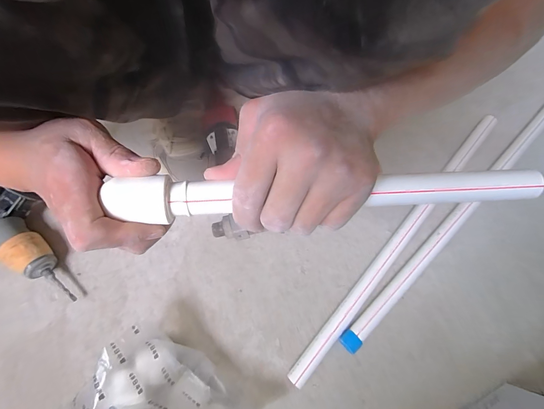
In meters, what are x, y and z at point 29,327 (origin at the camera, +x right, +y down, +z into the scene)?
(-0.369, 0.187, 0.424)

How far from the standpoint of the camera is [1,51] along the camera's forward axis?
0.154 meters

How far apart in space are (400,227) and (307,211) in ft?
1.090

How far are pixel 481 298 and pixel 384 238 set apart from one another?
0.549 ft

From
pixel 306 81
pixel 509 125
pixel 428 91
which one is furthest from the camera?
pixel 509 125

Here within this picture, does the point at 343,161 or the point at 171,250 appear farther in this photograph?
the point at 171,250

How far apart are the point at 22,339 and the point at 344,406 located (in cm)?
48.1

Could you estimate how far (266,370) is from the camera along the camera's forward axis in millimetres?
400

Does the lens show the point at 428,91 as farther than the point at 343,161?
Yes

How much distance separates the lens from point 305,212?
0.605 ft

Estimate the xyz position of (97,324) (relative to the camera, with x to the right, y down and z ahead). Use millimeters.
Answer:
(-265, 183, 422)

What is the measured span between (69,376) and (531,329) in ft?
2.227

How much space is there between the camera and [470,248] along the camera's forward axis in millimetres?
466

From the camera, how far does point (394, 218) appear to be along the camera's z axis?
484 millimetres

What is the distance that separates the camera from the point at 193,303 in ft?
1.429

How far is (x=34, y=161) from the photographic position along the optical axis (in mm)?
205

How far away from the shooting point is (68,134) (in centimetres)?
19.6

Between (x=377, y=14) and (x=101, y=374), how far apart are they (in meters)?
0.405

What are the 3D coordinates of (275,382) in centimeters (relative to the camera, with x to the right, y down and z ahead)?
(0.4, 25.2, 39.4)

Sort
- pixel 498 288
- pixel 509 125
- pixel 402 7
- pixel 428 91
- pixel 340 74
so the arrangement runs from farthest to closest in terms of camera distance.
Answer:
1. pixel 509 125
2. pixel 498 288
3. pixel 428 91
4. pixel 340 74
5. pixel 402 7

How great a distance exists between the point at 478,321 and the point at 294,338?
0.926 ft

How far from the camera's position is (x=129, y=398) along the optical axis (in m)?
0.350

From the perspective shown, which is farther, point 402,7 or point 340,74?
point 340,74
